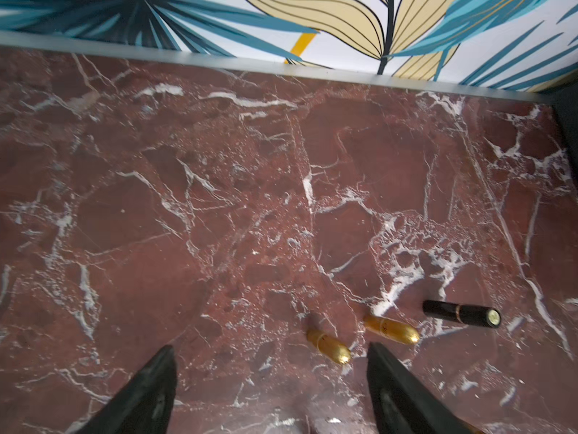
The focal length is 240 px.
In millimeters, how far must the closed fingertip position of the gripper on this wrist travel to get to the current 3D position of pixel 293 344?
196

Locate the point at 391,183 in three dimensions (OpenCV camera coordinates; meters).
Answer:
(0.145, -0.044, 0.357)

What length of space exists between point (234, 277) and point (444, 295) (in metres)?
0.278

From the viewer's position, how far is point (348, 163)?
0.345m

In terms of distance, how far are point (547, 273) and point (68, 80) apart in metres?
0.703

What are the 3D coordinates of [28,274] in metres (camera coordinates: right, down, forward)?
(-0.254, 0.053, 0.218)

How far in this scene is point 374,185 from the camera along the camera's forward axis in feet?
1.143

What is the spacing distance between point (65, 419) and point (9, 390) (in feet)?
0.178

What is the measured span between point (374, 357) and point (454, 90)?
1.683 feet

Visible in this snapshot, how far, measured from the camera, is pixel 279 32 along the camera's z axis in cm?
32.9

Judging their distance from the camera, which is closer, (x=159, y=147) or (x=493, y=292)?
(x=159, y=147)

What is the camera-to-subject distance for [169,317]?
244mm

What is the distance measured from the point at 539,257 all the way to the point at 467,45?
0.324m

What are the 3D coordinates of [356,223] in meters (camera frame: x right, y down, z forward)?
(0.088, 0.008, 0.328)

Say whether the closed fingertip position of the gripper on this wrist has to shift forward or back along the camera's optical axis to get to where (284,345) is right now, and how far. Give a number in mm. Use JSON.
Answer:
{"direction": "forward", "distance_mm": 174}

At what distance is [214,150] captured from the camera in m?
0.296

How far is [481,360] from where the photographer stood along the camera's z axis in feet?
1.095

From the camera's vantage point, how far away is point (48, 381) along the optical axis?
0.206 meters

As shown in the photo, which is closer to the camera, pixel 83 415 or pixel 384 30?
pixel 83 415

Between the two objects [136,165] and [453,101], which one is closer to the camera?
[136,165]

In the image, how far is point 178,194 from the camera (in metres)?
0.273

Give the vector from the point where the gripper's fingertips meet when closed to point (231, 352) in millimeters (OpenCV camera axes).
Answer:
(-55, 84, 158)

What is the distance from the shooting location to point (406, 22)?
34.3cm

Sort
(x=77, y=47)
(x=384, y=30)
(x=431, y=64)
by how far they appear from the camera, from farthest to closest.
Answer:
(x=431, y=64), (x=384, y=30), (x=77, y=47)

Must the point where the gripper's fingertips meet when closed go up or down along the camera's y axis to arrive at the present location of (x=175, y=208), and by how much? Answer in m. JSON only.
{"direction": "up", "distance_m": 0.059}

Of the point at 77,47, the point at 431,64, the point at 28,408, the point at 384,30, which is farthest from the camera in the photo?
the point at 431,64

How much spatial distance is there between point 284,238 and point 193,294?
4.69 inches
